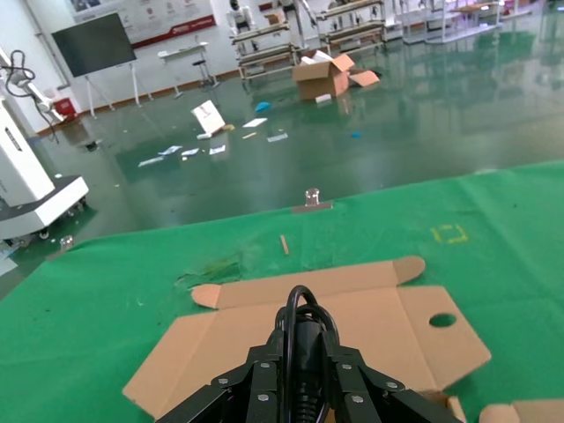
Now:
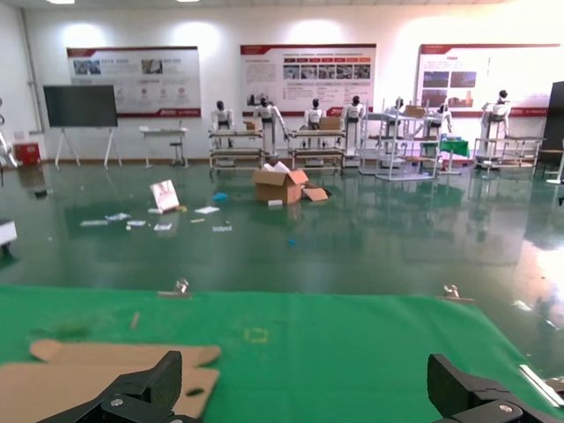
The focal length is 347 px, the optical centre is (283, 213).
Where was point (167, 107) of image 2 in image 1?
[178, 22]
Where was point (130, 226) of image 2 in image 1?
[186, 157]
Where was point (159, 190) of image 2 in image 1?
[201, 114]
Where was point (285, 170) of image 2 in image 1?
[326, 59]
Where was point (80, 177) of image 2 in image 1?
[119, 121]
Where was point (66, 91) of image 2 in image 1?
[74, 33]
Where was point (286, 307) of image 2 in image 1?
[463, 194]
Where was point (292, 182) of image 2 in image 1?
[337, 71]
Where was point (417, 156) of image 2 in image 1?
[474, 3]
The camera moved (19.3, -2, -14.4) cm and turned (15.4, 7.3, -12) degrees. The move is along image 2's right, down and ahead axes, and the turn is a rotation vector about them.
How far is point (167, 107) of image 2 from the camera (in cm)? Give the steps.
Same point in image 1: (178, 22)
Lens distortion: small
Without the rotation = (178, 22) rotated by (-15.4, -7.3, 12) degrees = (173, 105)
Shift in x = 173 − 167 = 6 px, too small to triangulate
Estimated depth ≈ 750.0 cm
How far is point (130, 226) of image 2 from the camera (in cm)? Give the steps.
Same point in image 1: (186, 157)
Lens distortion: small
Without the rotation = (186, 157) rotated by (-15.4, -7.3, 12) degrees = (143, 226)
Shift in x = 143 − 130 = 13 px
Pixels from centre = 143 − 283 = -140 px
Depth = (focal length × move right − pixels from centre × move ahead) ÷ shift = (347 × 19.3 − (-140) × (-14.4)) ÷ 13 = (6697.1 − 2016) ÷ 13 = 4681.1 ÷ 13 = 360.1 cm
